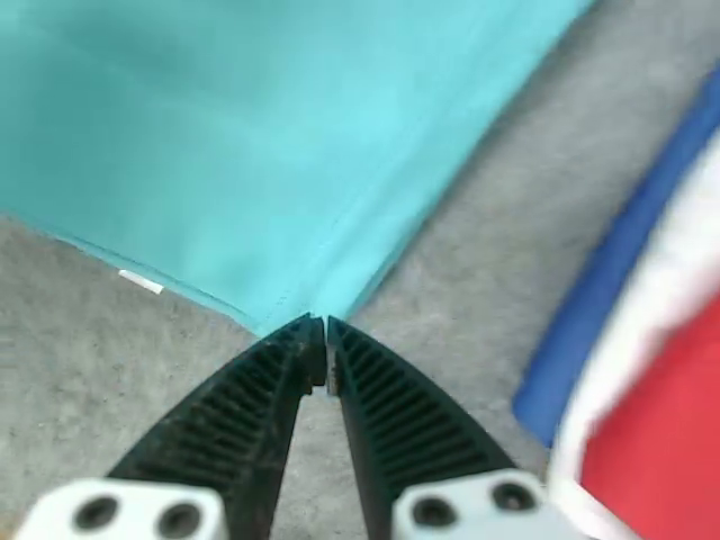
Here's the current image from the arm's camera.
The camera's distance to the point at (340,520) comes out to 9 inches.
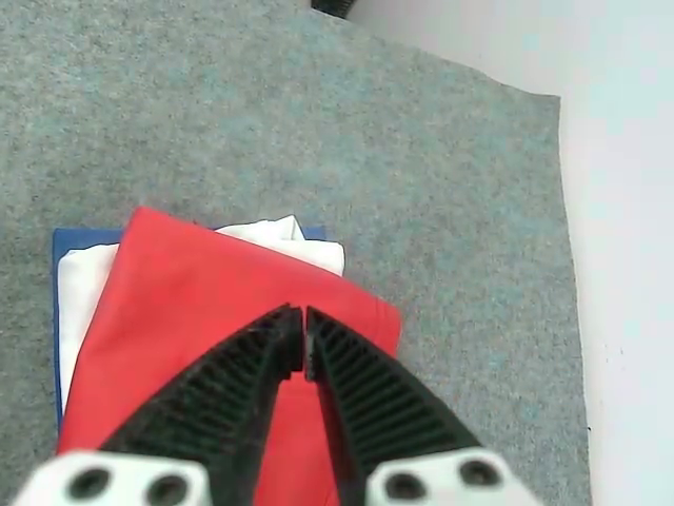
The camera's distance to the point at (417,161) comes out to 17 inches.
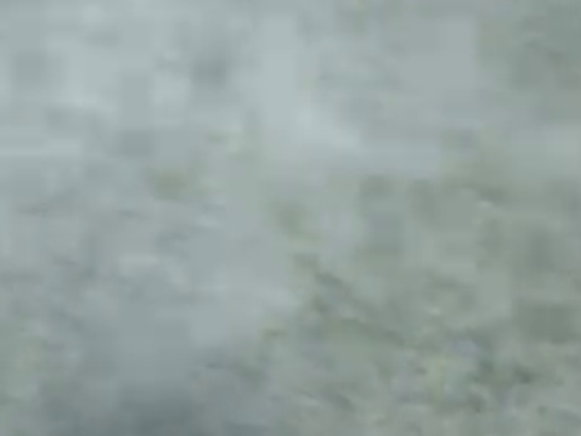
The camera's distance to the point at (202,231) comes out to 4 inches.
